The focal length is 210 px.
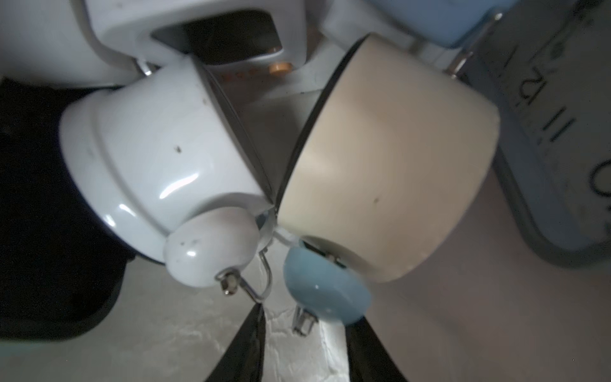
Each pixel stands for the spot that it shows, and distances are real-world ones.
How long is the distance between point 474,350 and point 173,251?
0.180 meters

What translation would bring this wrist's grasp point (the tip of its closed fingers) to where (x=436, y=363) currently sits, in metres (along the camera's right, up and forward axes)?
(0.084, -0.051, 0.041)

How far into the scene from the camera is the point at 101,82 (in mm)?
80

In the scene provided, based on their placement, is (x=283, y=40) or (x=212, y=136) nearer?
(x=212, y=136)

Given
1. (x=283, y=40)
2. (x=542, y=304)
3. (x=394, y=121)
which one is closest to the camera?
(x=394, y=121)

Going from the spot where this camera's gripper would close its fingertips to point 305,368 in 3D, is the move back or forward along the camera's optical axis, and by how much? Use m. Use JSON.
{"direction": "forward", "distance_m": 0.045}

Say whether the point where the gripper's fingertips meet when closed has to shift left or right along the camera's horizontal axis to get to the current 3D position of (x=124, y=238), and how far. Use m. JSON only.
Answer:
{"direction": "left", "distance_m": 0.059}

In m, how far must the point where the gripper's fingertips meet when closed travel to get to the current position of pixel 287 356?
0.069

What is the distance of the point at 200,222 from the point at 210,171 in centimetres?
1.6

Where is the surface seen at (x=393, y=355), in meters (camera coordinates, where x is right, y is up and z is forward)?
(0.058, -0.098, 0.138)

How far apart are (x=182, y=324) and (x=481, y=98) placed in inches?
7.72

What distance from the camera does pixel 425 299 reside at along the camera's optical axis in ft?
0.453

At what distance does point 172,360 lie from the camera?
146 mm

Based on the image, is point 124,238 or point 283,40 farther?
point 283,40

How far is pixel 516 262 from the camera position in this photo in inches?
5.34

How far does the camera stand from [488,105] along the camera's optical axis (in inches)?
2.63

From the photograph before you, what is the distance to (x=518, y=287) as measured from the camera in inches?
5.31

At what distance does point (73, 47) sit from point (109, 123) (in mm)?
25

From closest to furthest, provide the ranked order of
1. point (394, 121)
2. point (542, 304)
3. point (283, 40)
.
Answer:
1. point (394, 121)
2. point (283, 40)
3. point (542, 304)

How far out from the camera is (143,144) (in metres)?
0.067

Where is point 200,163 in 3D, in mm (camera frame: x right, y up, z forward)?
(-33, 9, 69)

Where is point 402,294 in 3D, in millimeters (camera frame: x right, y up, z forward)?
(64, -62, 139)

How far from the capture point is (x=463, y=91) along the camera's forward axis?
6.7 cm

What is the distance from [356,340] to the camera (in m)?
0.075

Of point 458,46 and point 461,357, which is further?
point 461,357
